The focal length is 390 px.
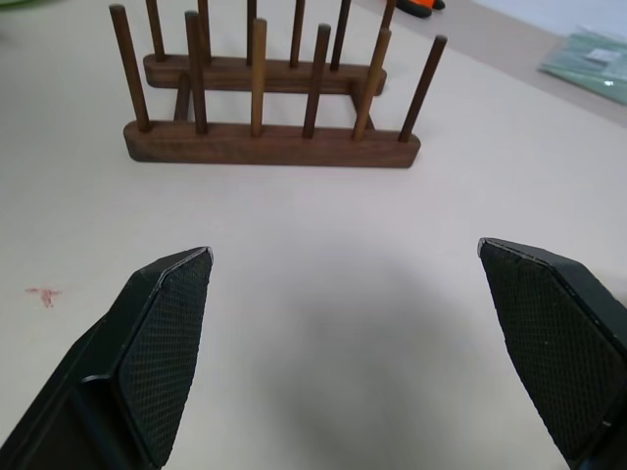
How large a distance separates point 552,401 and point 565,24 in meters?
0.660

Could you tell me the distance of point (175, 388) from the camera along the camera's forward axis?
0.075m

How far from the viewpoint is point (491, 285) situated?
97 mm

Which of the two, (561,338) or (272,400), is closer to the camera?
(561,338)

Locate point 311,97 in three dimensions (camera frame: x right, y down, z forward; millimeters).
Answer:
(2, -89, 251)

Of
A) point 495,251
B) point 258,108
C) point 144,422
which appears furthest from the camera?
point 258,108

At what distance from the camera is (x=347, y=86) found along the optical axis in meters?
0.357

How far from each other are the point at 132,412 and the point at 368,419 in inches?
5.21

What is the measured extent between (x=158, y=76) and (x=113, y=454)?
32.2cm

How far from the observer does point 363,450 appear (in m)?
0.161

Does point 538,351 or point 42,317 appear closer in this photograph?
point 538,351

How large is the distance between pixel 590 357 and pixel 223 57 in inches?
13.94

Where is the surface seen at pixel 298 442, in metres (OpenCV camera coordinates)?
(-0.004, 0.087, 0.161)

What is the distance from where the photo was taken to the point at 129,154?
0.261 m

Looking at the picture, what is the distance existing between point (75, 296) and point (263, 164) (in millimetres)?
145

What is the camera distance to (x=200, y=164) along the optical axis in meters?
0.272

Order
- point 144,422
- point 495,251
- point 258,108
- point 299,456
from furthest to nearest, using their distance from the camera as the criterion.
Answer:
point 258,108 → point 299,456 → point 495,251 → point 144,422

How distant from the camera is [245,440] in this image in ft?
0.520

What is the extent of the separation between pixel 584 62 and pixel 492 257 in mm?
546

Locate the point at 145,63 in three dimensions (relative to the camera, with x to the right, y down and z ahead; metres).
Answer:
(-0.133, -0.140, 0.315)

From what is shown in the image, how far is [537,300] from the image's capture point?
3.06 inches

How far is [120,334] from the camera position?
62mm
